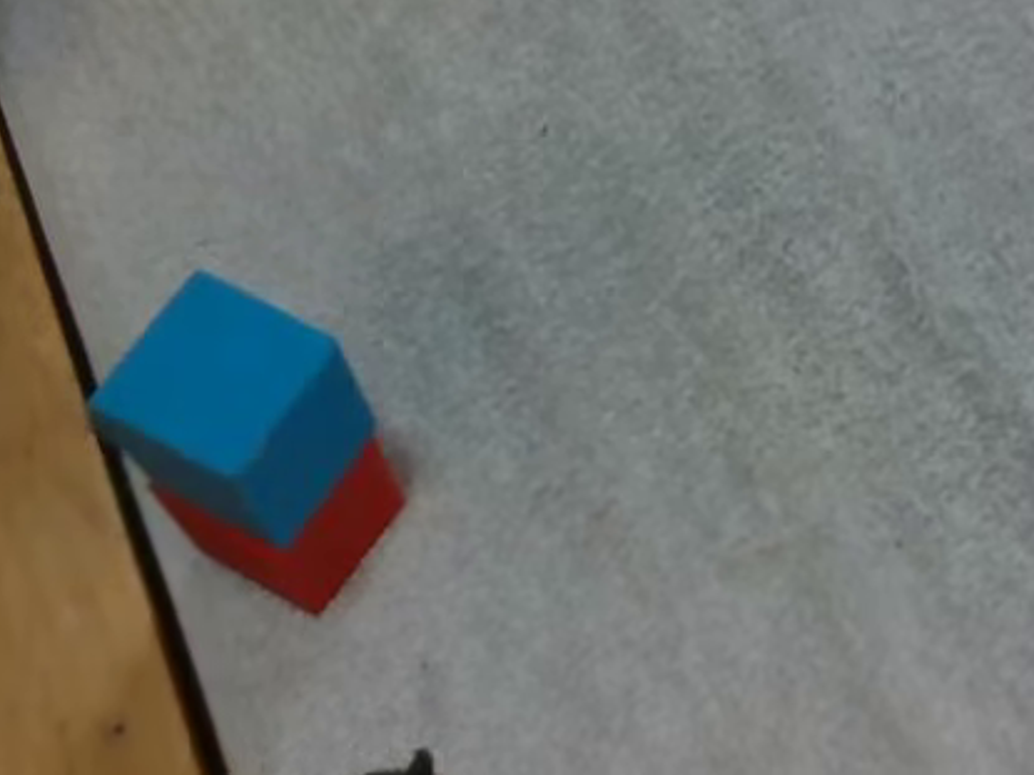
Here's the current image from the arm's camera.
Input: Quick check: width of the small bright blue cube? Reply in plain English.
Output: Probably around 5.3 centimetres.
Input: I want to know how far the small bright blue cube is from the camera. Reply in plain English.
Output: I'd say 32.3 centimetres.
